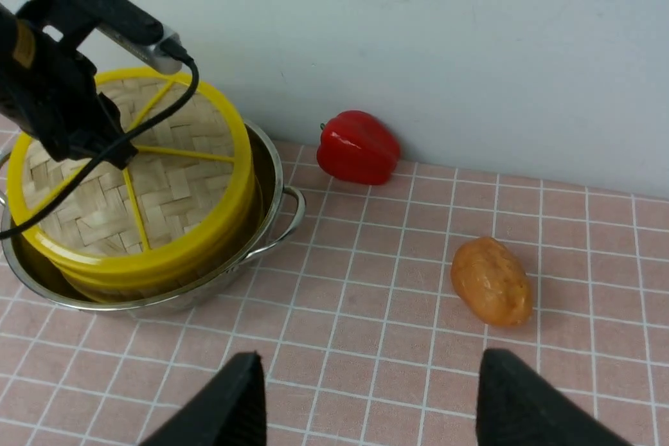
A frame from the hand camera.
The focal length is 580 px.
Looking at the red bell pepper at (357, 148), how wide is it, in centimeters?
9.4 cm
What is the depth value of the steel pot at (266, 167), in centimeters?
62.2 cm
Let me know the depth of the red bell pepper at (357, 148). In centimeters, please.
63.9 cm
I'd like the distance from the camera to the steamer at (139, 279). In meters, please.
0.529 m
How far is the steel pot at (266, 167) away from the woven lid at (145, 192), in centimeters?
12.7 cm
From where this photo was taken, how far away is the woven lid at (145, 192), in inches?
22.0 in
